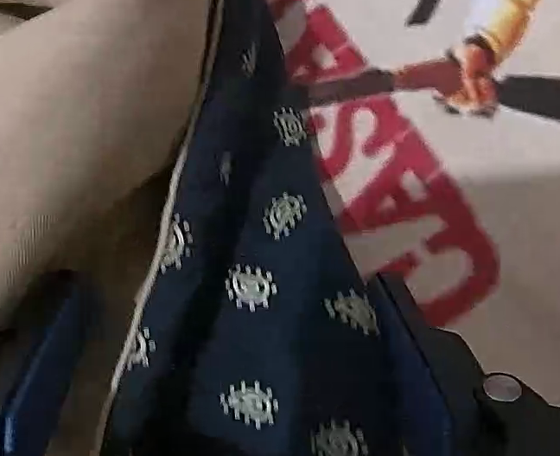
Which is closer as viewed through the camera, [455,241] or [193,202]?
[193,202]

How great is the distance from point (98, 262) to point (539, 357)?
0.354 ft

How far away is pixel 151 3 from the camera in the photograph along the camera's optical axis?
0.089 metres

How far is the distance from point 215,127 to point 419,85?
6.9 centimetres

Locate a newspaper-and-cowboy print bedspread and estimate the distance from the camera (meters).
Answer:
(541, 142), 0.138 meters

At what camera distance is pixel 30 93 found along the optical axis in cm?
8.2

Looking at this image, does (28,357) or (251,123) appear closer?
(28,357)

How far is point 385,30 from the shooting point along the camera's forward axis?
0.152 meters

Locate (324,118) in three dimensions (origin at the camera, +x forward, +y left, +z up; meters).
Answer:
(0.150, -0.013, 0.031)

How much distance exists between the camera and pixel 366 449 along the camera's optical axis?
0.320 ft

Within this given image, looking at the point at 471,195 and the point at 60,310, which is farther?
the point at 471,195

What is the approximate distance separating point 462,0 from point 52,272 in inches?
5.50

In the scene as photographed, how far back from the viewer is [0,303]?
83mm

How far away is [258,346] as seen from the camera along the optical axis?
4.18 inches

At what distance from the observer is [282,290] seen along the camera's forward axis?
111 millimetres

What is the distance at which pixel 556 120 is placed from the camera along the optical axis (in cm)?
13.8

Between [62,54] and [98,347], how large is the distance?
0.186 ft

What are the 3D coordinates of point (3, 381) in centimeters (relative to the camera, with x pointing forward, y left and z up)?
(7.4, 4.3, -2.6)
